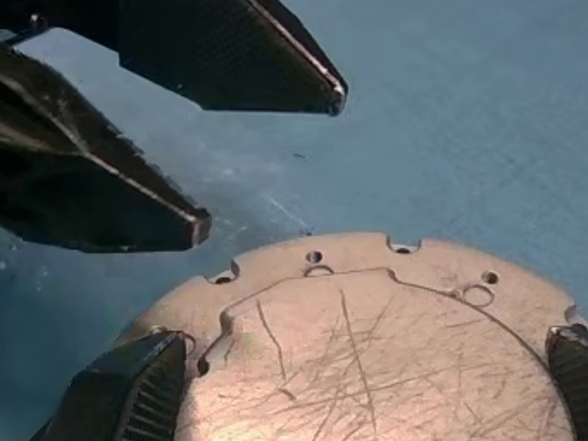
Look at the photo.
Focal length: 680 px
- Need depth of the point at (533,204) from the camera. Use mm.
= 192
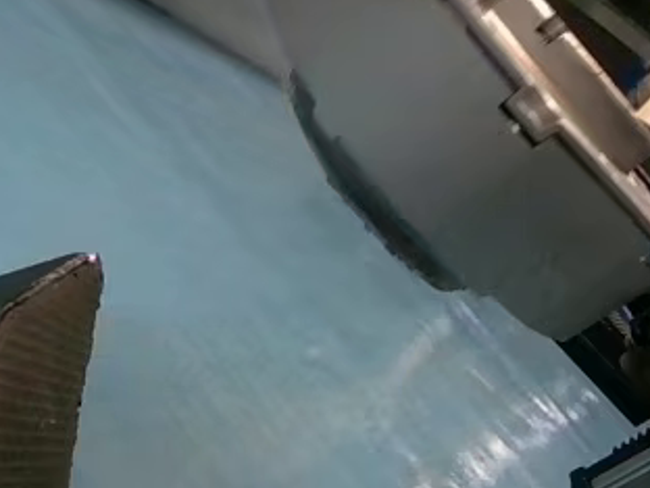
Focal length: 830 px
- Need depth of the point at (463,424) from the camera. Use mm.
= 461
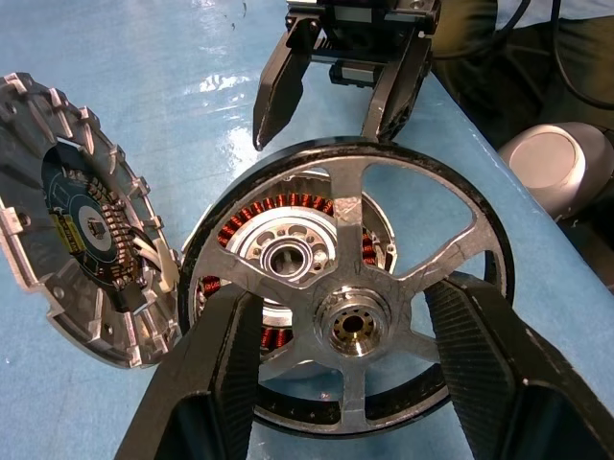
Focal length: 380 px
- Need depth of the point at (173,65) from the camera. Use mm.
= 305
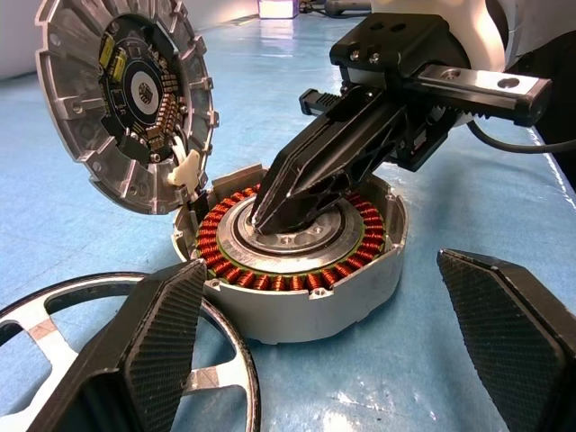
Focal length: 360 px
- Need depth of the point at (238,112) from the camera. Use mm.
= 346
